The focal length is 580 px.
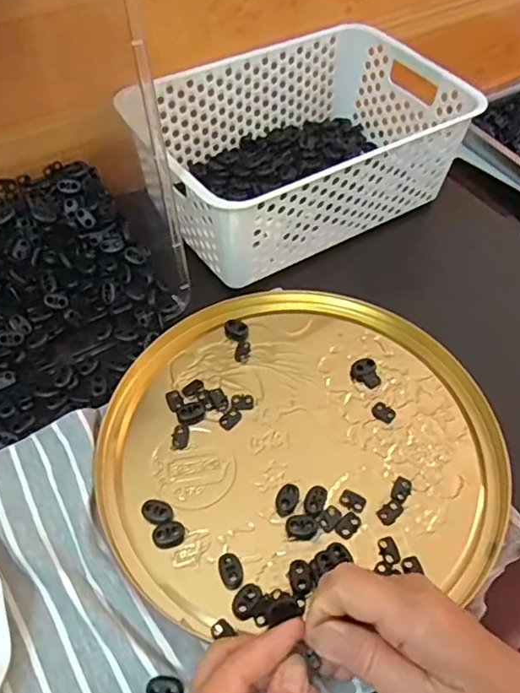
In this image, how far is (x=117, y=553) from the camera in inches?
15.32

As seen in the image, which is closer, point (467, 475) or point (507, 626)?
point (467, 475)

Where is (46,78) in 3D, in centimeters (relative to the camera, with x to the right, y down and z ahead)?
(-18.6, -23.3, 50.7)

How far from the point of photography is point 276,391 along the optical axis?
472mm

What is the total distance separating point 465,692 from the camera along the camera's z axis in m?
0.257

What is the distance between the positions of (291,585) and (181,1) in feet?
1.656

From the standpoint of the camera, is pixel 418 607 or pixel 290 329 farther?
pixel 290 329

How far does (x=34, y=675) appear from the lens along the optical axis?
347 mm

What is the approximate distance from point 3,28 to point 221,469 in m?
0.387

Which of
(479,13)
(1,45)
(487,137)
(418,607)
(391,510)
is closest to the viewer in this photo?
(418,607)

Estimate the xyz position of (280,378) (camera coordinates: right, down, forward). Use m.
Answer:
(0.017, 0.027, 0.480)

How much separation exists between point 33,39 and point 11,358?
10.33 inches

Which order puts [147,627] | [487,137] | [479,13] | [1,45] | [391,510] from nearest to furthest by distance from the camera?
[147,627] → [391,510] → [1,45] → [487,137] → [479,13]

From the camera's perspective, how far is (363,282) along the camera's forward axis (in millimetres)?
656

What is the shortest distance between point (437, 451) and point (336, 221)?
9.27 inches

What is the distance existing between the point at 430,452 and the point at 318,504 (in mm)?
98

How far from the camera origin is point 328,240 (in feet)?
1.854

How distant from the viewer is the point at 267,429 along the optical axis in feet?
1.482

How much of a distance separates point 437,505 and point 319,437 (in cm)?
9.8

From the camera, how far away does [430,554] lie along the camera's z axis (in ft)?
1.293

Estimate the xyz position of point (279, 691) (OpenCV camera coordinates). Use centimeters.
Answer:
(1.0, 16.7, 27.8)

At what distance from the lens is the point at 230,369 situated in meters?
0.484

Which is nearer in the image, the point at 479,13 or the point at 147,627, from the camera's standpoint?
the point at 147,627
